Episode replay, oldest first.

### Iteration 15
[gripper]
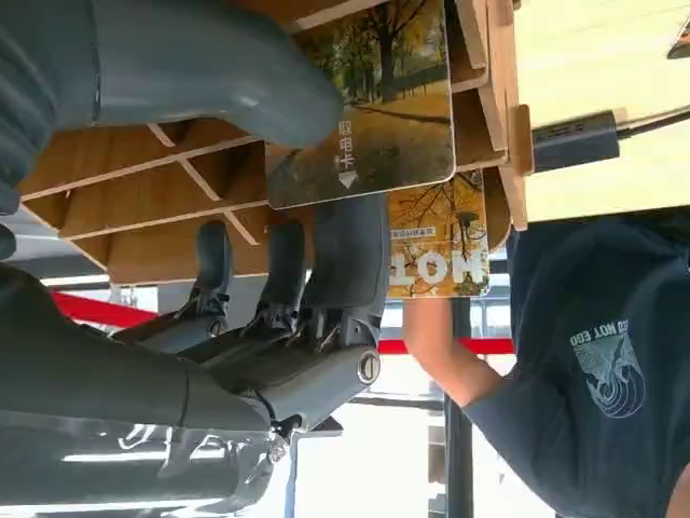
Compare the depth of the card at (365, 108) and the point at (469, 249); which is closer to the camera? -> The card at (365, 108)
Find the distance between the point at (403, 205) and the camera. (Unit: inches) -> 6.2 inches
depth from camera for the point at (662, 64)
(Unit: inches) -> 10.6 inches
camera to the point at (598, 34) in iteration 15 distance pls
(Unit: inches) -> 9.7 inches

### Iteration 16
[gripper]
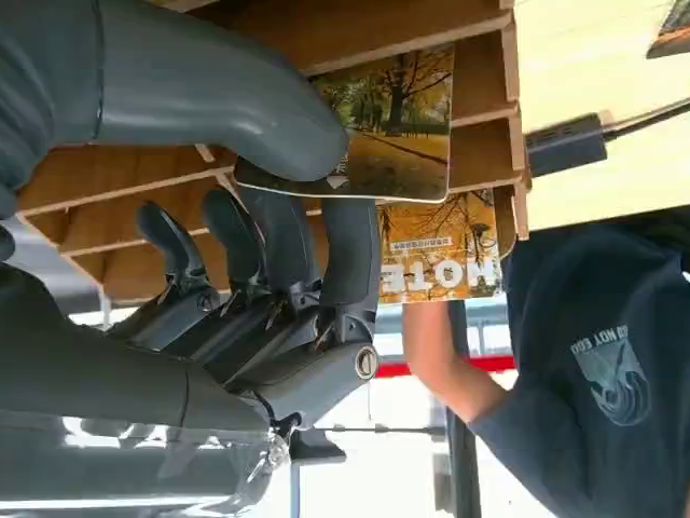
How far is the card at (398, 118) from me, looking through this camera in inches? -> 4.7 inches
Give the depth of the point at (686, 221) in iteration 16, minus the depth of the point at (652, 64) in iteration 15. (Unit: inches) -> 17.0 inches
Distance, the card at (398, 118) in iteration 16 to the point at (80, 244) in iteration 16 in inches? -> 6.0 inches
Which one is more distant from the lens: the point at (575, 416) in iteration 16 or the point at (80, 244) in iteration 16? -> The point at (575, 416) in iteration 16
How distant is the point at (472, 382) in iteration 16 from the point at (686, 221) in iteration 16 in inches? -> 16.5 inches
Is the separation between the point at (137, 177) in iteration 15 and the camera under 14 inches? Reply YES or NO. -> YES
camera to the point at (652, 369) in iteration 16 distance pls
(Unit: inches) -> 24.5 inches
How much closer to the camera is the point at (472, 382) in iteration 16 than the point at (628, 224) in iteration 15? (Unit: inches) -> 3.6 inches
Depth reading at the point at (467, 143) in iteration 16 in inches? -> 6.1 inches
